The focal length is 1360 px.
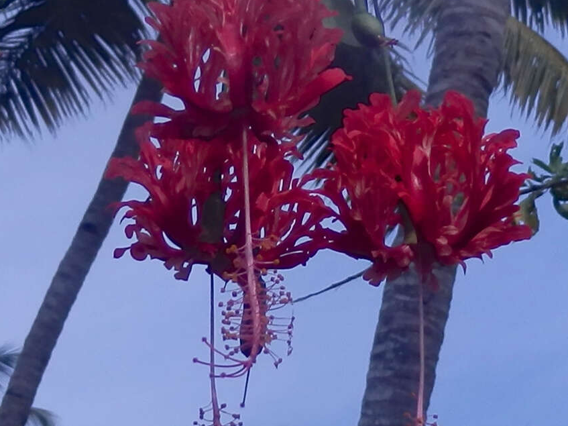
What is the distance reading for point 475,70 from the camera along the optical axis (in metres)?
3.82

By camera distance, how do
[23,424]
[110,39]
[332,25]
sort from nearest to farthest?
[332,25] → [23,424] → [110,39]

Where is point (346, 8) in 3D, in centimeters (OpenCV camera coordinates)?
(19, -62, 413)

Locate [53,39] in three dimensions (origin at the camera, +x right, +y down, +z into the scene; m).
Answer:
(-1.39, -1.05, 8.14)

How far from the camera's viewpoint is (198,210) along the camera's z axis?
1780 mm

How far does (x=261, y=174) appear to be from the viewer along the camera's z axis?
5.80 ft

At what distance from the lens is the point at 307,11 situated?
174cm

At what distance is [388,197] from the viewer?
1.79 metres

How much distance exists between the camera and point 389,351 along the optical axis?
11.5 feet

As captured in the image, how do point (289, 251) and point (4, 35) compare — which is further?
point (4, 35)

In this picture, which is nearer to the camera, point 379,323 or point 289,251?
point 289,251

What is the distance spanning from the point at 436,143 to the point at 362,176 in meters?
0.11

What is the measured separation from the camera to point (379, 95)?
192 cm

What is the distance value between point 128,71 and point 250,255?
686 centimetres

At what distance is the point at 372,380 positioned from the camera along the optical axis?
139 inches

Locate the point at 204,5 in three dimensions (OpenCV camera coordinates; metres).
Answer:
(-0.10, -0.26, 1.71)

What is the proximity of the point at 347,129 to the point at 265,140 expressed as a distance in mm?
150

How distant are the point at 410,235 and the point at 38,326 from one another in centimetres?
545

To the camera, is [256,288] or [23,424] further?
[23,424]

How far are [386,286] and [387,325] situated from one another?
0.13m

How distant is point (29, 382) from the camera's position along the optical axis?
22.7ft

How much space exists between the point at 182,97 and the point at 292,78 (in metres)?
0.14

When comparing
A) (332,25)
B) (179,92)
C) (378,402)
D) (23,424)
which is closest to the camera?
(179,92)
